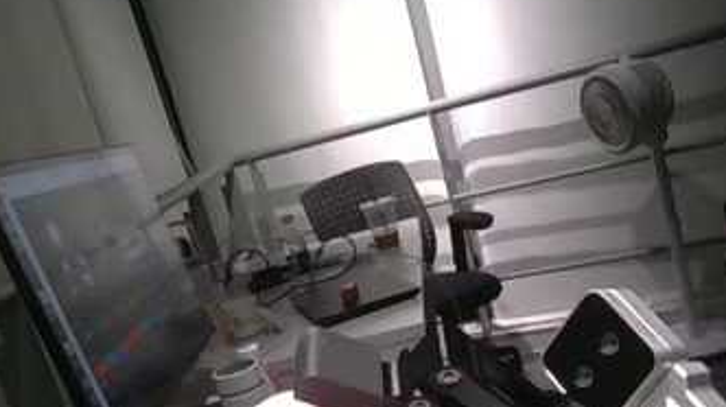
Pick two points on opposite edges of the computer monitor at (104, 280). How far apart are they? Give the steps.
Actual size ≈ 35.7 cm
Edge pixels: (45, 157), (163, 401)
Size in the image = √((163 - 45)² + (401 - 157)²) = 271 px
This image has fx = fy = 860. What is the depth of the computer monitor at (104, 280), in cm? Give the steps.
Depth = focal length · actual size / size in the image = 860 · 35.7 / 271 = 113.3 cm
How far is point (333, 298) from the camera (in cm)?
184.1
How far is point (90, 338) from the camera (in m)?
1.022
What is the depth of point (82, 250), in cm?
109.9
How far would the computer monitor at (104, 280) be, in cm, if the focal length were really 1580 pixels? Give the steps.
Depth = focal length · actual size / size in the image = 1580 · 35.7 / 271 = 208.1 cm
